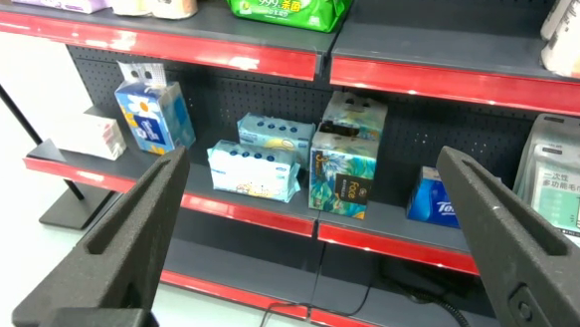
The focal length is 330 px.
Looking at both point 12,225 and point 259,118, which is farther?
point 12,225

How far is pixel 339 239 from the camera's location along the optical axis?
28.51 inches

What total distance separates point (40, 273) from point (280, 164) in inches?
41.60

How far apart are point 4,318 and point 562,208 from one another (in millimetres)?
1591

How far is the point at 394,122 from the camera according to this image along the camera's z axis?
0.828 metres

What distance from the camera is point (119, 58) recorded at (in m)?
0.888

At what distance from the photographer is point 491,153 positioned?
2.639ft

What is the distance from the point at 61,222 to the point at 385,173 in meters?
1.254

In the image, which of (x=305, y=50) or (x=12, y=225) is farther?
(x=12, y=225)

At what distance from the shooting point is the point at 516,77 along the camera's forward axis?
0.425m

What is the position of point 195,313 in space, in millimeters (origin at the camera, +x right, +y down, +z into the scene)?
(-293, 466, 1004)

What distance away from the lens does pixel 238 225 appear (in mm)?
1145

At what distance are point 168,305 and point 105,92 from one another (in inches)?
27.26

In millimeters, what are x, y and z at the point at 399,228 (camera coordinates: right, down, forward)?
(241, 144, 713)

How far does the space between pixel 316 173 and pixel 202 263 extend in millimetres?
573

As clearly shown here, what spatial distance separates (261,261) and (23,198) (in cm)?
116.9

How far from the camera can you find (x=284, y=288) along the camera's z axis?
97.0 centimetres

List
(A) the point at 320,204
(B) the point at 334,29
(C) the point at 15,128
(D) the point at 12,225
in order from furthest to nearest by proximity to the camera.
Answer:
(C) the point at 15,128
(D) the point at 12,225
(A) the point at 320,204
(B) the point at 334,29

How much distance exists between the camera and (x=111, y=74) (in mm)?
951

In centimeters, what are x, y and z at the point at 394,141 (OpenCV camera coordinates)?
(27.7, -5.9, 86.3)

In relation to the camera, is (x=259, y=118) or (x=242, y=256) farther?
(x=242, y=256)

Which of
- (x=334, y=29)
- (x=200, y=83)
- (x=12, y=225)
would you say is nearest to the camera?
(x=334, y=29)

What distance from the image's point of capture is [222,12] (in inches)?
23.56
